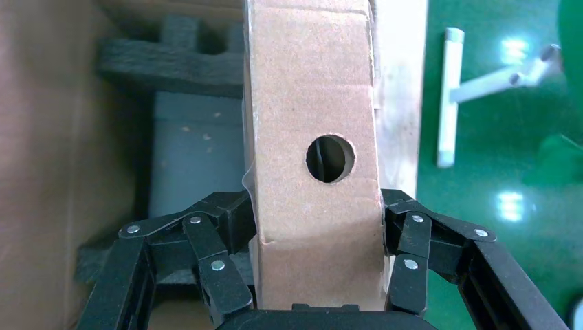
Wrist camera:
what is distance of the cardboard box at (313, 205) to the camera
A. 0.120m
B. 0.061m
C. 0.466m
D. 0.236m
A. 0.120m
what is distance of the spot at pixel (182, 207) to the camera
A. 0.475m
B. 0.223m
A. 0.475m
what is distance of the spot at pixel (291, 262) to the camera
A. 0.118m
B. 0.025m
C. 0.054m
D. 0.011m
A. 0.118m
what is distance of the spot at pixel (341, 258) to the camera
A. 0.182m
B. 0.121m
B. 0.121m
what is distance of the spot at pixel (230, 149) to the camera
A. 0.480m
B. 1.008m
A. 0.480m
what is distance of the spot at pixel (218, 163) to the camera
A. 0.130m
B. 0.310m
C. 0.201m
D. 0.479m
D. 0.479m
